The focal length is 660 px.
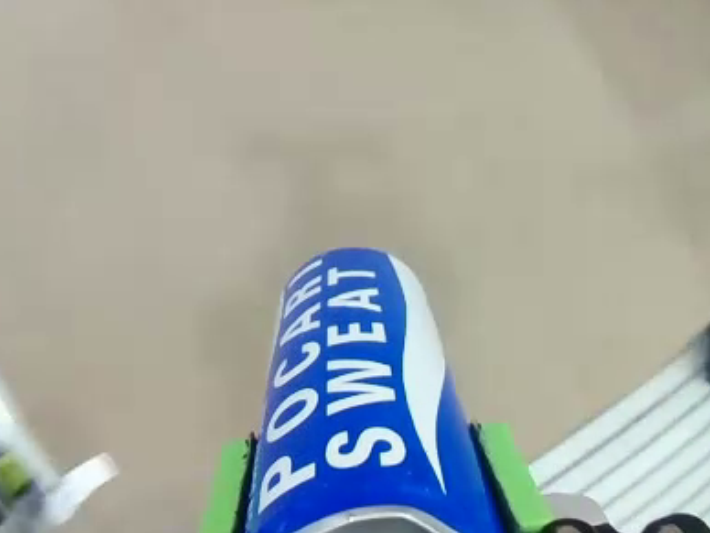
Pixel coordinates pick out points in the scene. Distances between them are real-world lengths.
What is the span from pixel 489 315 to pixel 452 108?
12.9 cm

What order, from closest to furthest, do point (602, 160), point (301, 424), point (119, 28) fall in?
point (301, 424), point (119, 28), point (602, 160)

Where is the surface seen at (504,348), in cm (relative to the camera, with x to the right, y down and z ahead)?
(9.4, 5.2, 41.1)

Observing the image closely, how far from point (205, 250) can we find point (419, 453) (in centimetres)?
28.9

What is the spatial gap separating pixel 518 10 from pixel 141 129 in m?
0.247

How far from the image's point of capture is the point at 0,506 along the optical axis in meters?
0.317

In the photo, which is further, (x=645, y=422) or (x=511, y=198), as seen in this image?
(x=645, y=422)

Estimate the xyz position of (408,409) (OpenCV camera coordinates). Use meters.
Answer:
(0.011, 0.029, 0.131)

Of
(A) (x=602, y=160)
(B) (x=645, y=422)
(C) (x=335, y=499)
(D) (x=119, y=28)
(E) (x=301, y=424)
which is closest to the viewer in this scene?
(C) (x=335, y=499)

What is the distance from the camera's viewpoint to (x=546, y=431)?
41.8 cm

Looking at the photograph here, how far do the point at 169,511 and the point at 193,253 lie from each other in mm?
169

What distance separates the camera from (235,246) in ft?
1.276

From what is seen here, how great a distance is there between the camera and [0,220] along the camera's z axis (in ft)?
1.222

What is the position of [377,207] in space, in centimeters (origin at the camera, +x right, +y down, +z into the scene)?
(1.4, -3.5, 39.5)

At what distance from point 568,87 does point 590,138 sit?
0.036 meters

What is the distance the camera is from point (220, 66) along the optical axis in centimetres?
37.9

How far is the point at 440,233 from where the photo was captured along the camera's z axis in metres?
0.400

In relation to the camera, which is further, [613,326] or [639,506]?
[639,506]

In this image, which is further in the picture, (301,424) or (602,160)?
(602,160)

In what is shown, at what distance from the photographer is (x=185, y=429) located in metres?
0.396

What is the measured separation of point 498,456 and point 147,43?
0.336 metres

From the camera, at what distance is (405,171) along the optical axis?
0.395 meters

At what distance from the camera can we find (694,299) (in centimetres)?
42.2
